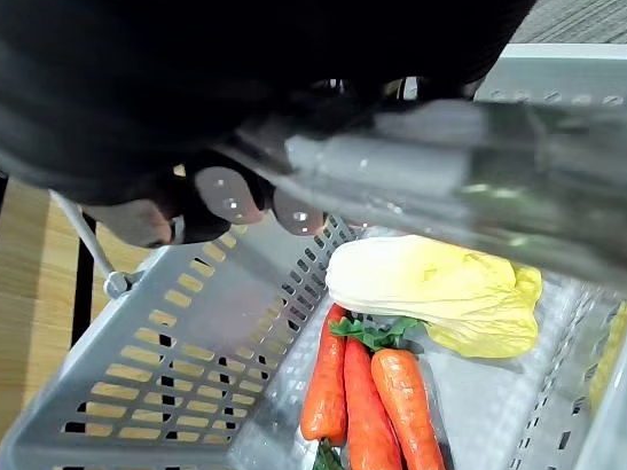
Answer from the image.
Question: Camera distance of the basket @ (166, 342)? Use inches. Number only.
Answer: 9.8

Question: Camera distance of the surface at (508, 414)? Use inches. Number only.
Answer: 10.0

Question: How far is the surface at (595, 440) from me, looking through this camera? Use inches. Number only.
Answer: 4.4

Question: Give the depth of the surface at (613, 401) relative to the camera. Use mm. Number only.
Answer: 111

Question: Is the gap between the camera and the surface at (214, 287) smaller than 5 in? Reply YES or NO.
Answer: NO

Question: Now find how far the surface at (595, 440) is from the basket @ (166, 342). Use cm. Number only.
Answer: 24.2

